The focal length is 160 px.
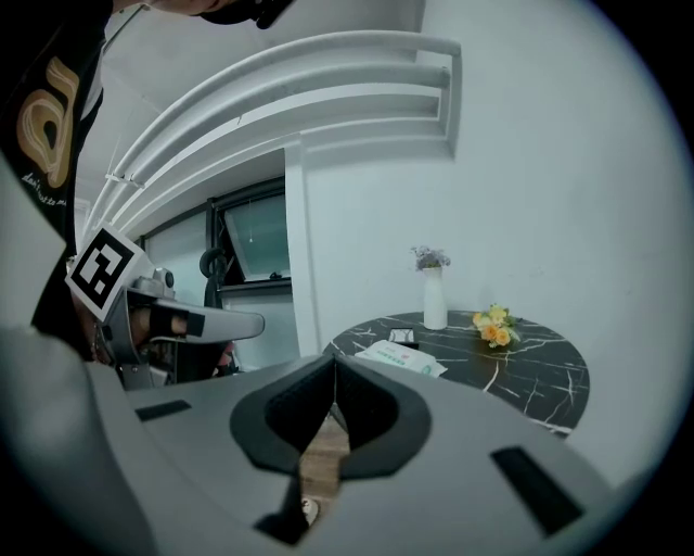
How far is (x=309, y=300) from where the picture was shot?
2.867ft

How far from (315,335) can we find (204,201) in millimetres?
1609

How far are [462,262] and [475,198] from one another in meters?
0.362

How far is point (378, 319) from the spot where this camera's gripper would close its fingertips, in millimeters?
736

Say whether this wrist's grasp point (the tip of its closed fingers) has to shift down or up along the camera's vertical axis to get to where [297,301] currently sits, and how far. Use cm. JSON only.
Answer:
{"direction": "down", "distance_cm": 7.8}

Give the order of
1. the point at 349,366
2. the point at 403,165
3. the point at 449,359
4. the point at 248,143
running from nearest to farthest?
the point at 349,366 < the point at 449,359 < the point at 403,165 < the point at 248,143

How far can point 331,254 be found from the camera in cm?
89.4

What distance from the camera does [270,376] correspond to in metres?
0.074

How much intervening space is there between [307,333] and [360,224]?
2.229 ft

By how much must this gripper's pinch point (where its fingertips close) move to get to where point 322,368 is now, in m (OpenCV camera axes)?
(-0.004, 0.005, -0.010)

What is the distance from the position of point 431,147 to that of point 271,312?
1.670 metres

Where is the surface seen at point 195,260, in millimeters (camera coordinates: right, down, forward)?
(-1477, -181, 1346)

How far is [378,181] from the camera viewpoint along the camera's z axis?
0.849 meters

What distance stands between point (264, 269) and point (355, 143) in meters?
1.282

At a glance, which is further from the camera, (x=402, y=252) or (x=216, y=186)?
(x=216, y=186)

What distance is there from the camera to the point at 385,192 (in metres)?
0.846

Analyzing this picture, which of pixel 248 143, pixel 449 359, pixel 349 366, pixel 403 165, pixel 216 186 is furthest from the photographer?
pixel 216 186

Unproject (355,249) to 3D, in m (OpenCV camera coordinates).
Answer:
(0.081, -0.155, 0.877)

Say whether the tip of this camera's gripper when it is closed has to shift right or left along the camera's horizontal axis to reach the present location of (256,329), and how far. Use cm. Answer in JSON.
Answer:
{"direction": "left", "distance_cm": 7.9}

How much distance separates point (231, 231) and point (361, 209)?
131.2 centimetres

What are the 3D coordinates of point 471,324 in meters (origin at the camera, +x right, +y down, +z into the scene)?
(0.519, 0.184, 0.532)

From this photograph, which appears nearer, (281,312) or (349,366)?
(349,366)

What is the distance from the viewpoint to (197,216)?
1.321m

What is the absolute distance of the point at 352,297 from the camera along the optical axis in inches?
34.86

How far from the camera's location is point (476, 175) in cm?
62.1

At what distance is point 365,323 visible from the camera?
0.766m
